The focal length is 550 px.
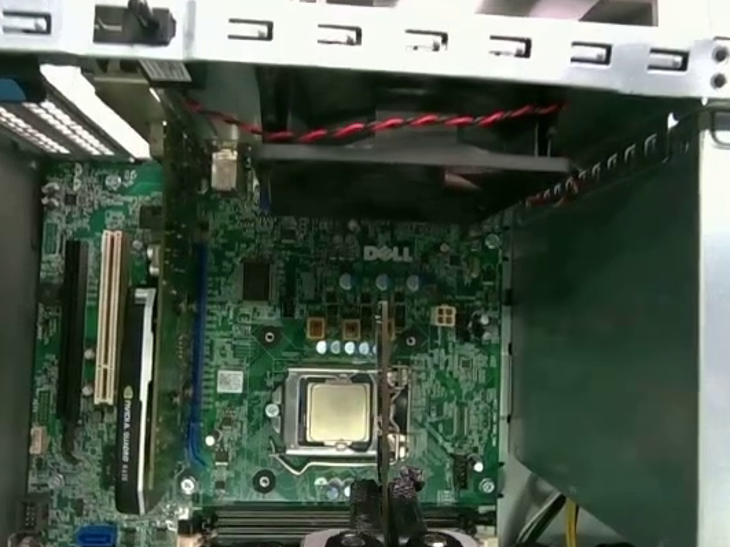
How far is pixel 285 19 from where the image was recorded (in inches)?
5.37

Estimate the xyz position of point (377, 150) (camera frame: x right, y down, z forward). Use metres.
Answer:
(0.003, -0.034, 0.150)

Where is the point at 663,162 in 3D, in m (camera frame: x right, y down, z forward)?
(0.097, -0.036, 0.179)

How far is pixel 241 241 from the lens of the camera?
0.287 metres

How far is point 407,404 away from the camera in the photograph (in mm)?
287

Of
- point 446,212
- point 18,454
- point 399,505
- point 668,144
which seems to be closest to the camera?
point 399,505

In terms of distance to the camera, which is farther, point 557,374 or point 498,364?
point 498,364

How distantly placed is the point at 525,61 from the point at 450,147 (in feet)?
0.094

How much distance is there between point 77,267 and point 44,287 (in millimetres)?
22

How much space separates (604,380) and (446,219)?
0.308 feet

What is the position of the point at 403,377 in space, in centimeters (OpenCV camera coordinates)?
(2.0, 5.5, 28.6)

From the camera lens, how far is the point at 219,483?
0.276m

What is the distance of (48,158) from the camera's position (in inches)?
10.86

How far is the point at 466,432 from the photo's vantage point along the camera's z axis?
11.51 inches

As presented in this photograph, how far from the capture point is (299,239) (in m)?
0.290

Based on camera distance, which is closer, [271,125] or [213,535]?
[271,125]

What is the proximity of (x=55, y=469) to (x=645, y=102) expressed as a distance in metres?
0.300

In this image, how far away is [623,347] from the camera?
0.646 ft

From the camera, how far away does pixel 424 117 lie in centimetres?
14.4

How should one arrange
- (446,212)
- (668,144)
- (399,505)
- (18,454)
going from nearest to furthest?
(399,505)
(668,144)
(446,212)
(18,454)

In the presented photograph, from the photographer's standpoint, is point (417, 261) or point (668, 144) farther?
point (417, 261)

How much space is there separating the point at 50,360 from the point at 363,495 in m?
0.206
